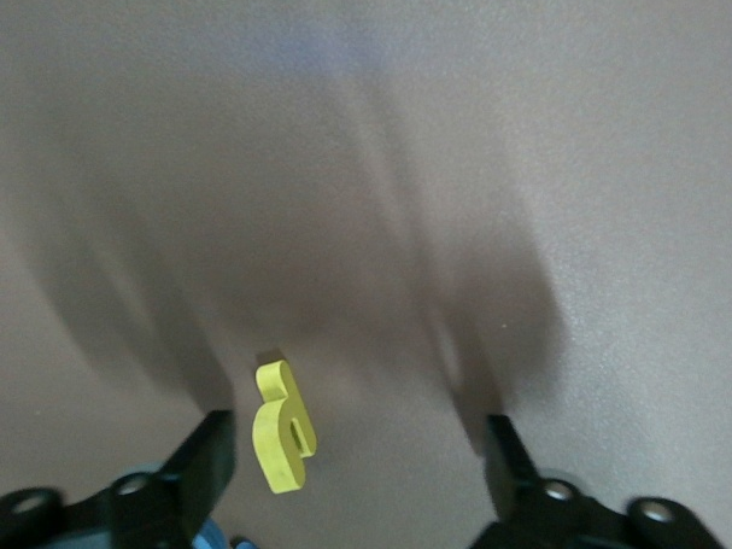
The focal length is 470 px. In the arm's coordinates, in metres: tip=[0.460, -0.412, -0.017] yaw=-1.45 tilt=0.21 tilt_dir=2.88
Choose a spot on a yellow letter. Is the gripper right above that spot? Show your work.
Yellow letter: pixel (282, 431)
Where the gripper would land: (360, 441)
Gap right in the picture ≈ -0.018 m
Gap up in the picture ≈ 0.021 m
Picture right, in the arm's axes = (cos(yaw), sin(yaw)) = (cos(-1.45), sin(-1.45)) = (0.121, -0.993)
Picture up, in the arm's axes = (-sin(yaw), cos(yaw)) = (0.993, 0.121)
Move = gap right * picture right + gap up * picture up = -0.018 * (0.121, -0.993) + 0.021 * (0.993, 0.121) = (0.019, 0.020) m
Goal = tip + move = (0.460, -0.412) + (0.019, 0.020) = (0.479, -0.392) m
Distance to move = sqrt(0.019^2 + 0.020^2) = 0.028 m
Lined up (within 0.02 m)? 0.028 >= 0.02, so no
